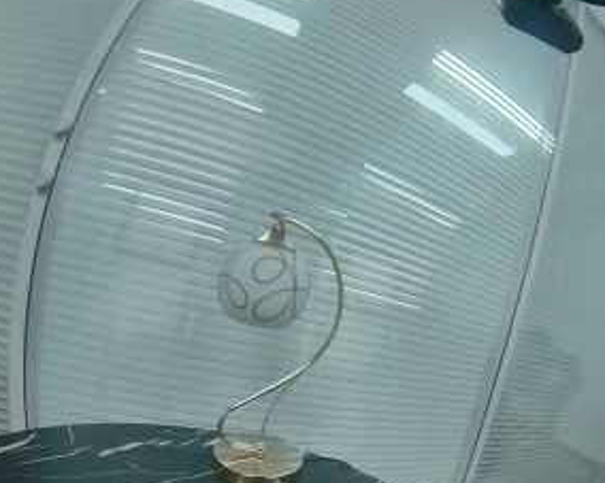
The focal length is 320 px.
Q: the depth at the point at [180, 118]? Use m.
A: 0.647 metres
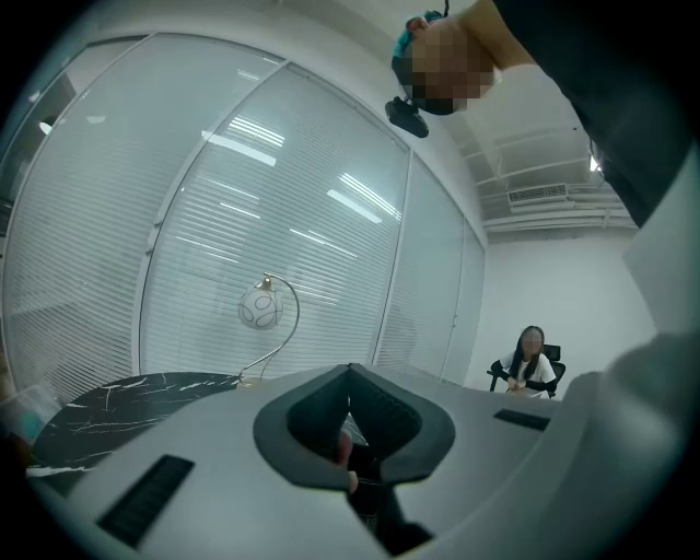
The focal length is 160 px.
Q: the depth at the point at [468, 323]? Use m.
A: 1.701 metres
